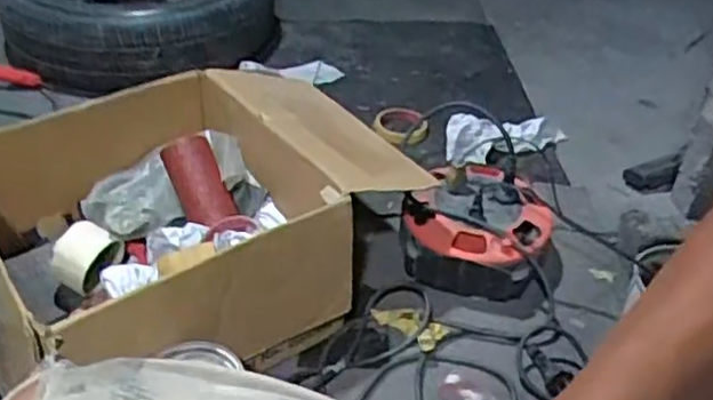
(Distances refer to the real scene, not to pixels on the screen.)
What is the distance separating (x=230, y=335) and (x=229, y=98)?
0.330m

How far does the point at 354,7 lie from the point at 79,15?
22.36 inches

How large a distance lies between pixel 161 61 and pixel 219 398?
3.623 ft

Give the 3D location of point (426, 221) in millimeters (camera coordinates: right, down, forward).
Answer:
(94, 28, 1005)

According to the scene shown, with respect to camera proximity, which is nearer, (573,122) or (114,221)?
(114,221)

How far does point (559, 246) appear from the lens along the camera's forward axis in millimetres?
1058

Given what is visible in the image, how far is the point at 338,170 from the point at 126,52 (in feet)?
2.077

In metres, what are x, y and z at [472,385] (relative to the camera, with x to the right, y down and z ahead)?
(0.137, 0.219, 0.888)

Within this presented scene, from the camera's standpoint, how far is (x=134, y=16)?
4.146ft

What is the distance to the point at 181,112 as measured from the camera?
98.8cm

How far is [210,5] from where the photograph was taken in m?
1.330

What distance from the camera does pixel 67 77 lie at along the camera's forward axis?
1.398 meters

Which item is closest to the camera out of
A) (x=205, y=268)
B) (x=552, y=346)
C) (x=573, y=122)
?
(x=205, y=268)

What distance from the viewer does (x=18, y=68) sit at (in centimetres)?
143.2

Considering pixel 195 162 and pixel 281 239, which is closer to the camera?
pixel 281 239

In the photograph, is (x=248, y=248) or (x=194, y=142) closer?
(x=248, y=248)

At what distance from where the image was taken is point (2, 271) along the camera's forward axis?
722mm

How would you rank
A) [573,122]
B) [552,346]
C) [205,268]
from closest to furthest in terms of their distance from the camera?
[205,268]
[552,346]
[573,122]

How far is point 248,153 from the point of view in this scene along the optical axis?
3.303 ft

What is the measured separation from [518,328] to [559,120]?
469 millimetres

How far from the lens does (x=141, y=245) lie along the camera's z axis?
3.234 ft

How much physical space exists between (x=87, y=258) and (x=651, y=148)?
982 millimetres

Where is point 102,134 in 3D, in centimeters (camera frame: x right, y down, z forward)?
(-33.2, -8.6, 98.6)
